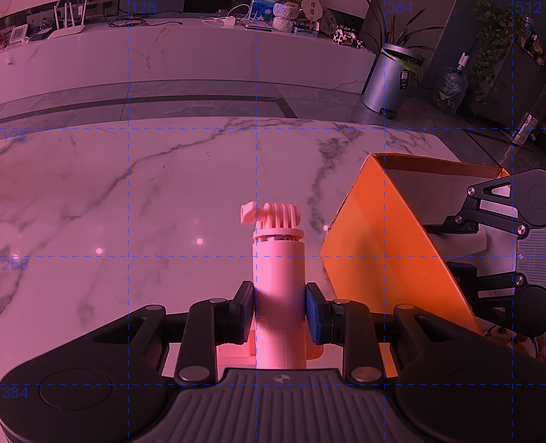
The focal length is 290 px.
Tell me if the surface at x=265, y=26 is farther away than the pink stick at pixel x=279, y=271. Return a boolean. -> True
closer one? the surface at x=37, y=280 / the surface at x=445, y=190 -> The surface at x=37, y=280.
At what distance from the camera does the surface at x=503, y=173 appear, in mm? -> 255 mm.
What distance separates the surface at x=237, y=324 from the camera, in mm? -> 101 mm.
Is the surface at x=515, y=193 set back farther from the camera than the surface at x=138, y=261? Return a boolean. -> False
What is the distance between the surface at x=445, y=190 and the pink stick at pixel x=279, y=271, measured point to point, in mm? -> 205 mm.
